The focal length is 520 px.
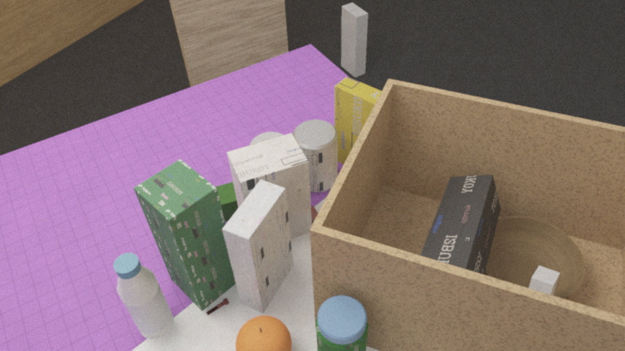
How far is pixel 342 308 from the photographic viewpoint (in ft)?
1.972

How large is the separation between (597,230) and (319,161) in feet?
1.438

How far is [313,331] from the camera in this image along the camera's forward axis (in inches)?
28.42

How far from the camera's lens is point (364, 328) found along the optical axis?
0.588m

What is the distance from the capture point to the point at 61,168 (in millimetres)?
967

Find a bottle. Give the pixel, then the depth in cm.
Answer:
(143, 297), 65.0 cm

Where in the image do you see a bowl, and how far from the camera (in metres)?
[533, 250], 0.792 metres

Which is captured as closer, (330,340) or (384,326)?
(330,340)

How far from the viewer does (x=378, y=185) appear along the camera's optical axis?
2.806ft

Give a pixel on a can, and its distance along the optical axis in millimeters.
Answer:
(319, 152), 831 millimeters

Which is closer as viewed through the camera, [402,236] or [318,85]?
[402,236]

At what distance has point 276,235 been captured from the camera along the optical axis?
27.39 inches

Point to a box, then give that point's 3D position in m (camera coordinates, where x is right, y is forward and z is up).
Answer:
(464, 223), at (0.205, 0.699, -0.065)

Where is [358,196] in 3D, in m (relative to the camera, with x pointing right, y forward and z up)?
(0.065, 0.725, -0.029)

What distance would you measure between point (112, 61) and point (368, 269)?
2.440m

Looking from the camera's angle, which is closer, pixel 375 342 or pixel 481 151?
pixel 375 342

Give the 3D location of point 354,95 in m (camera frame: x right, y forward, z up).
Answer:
(0.066, 0.823, 0.127)

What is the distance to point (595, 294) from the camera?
29.30 inches

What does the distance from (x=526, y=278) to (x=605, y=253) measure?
0.140 metres

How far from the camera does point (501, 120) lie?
72.1 cm

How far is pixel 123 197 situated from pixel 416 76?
184.4cm
